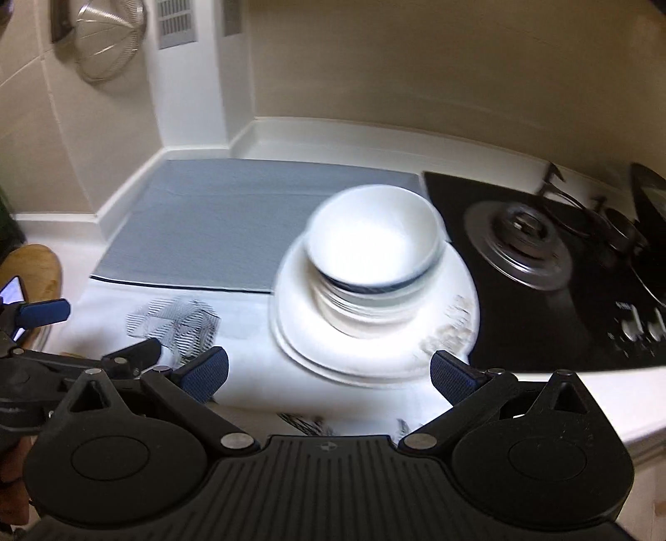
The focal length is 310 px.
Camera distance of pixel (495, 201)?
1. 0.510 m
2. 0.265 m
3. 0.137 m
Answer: 1
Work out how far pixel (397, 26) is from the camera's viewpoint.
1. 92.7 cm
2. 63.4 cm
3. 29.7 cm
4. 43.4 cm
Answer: 4
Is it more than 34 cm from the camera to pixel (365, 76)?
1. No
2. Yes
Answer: 2
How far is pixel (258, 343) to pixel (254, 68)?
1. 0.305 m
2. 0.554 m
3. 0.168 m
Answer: 2
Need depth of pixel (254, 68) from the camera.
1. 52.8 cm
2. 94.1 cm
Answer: 1
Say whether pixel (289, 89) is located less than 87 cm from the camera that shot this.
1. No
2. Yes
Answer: 2
